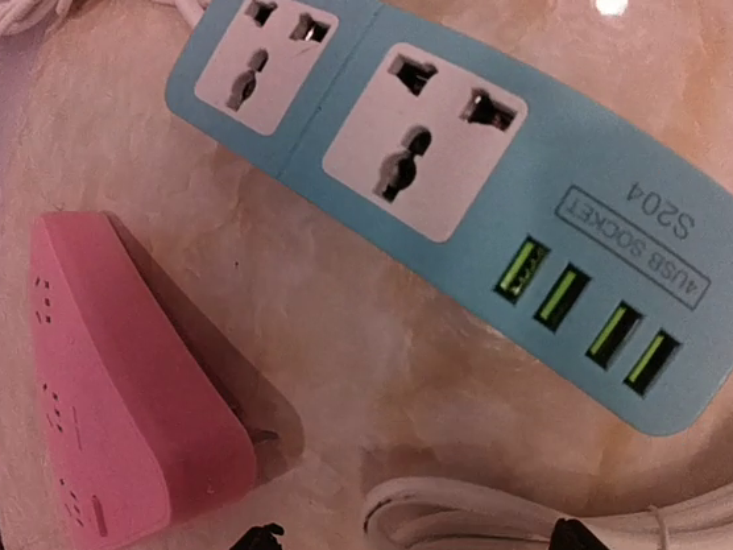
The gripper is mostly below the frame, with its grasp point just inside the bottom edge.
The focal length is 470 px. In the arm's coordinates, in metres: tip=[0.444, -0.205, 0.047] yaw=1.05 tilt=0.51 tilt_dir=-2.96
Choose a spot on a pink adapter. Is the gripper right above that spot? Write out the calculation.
Pink adapter: at (150, 451)
Spot straight below the gripper: (447, 496)
Gap right in the image: about -0.062 m
Gap up in the image: about 0.018 m
Image right, in the arm's axes = (cos(yaw), sin(yaw)) = (cos(1.05), sin(1.05)) = (0.498, 0.867)
Image up, in the arm's axes = (-sin(yaw), cos(yaw)) = (-0.867, 0.498)
Move = gap right * image right + gap up * image up = -0.062 * (0.498, 0.867) + 0.018 * (-0.867, 0.498) = (-0.046, -0.045) m
Target = tip + move = (0.444, -0.205) + (-0.046, -0.045) = (0.398, -0.250) m
Length of the move = sqrt((-0.046)^2 + (-0.045)^2) = 0.064 m
Lined up (within 0.02 m)? 0.064 >= 0.02, so no
